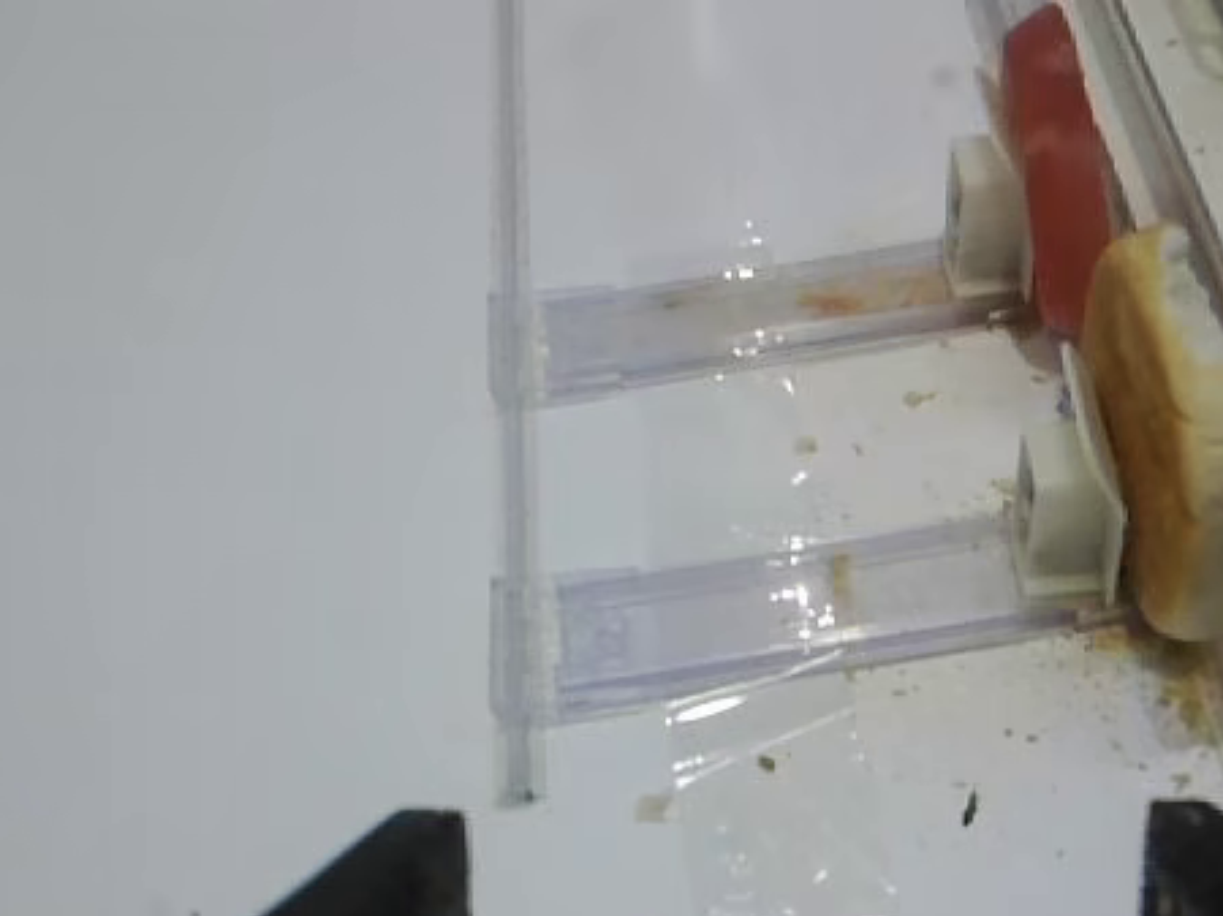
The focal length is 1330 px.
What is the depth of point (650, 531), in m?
0.35
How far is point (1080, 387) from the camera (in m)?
0.29
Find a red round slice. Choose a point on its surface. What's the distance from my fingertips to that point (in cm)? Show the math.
Where the fingertips would meet: pixel (804, 897), depth ≈ 12.1 cm
Red round slice: pixel (1053, 129), depth ≈ 32.8 cm
Forward = object depth − fingertip depth = 32.8 − 12.1 = 20.7 cm
Right of the fingertips ≈ 6.3 cm
Down from the fingertips ≈ -14.1 cm
Total distance = √(forward² + right² + down²) = √(20.7² + 6.3² + (-14.1)²) = 25.8 cm
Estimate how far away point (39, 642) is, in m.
0.35
